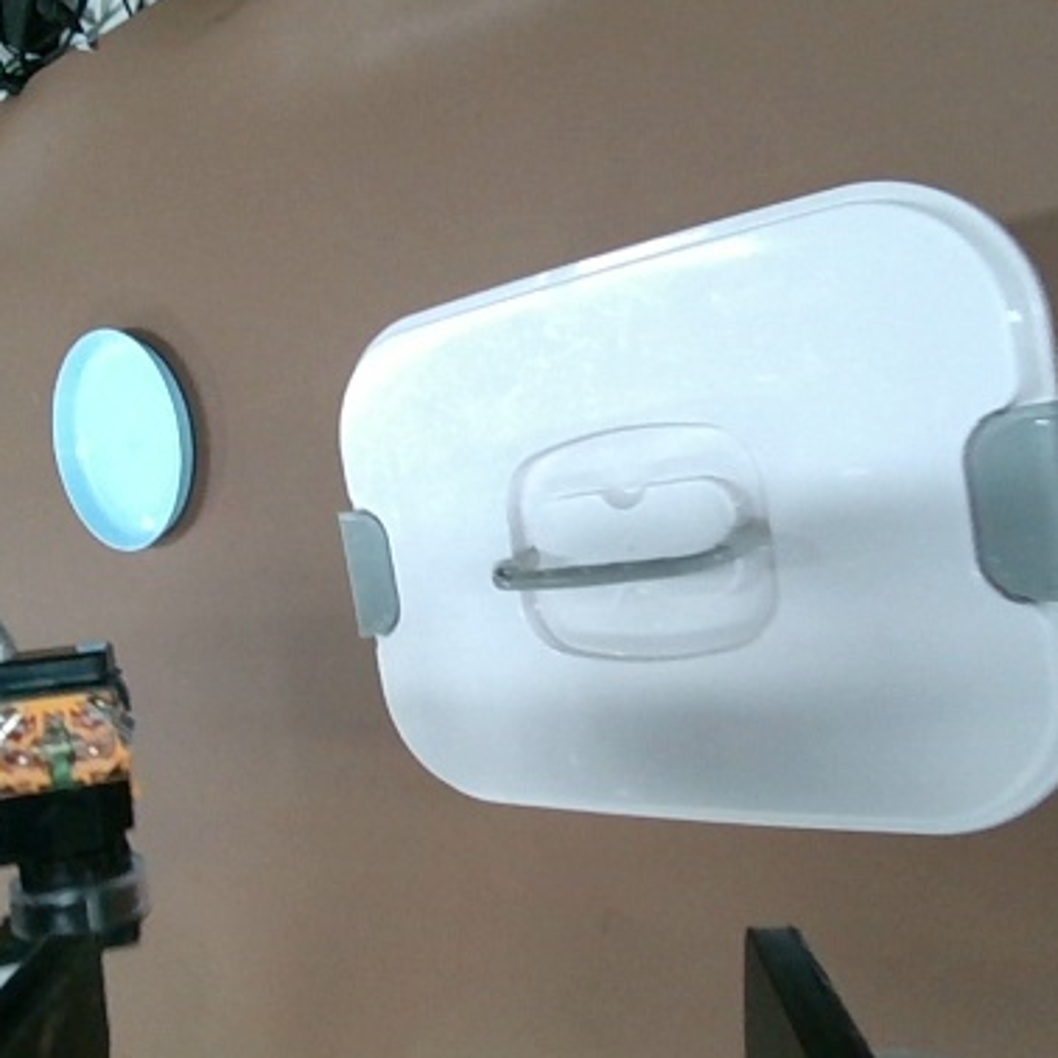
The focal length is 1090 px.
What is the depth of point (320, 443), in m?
0.783
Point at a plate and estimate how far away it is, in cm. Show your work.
Position in the image: (127, 443)
Edges: (124, 334), (124, 549)
Size in pixels = 549 - 334 = 215 px
Real size: about 18.4 cm
Distance = focal length * real size / size in pixels = 1090 * 18.4 / 215 = 93.3 cm
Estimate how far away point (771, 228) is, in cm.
39.1
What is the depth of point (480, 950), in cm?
77.0
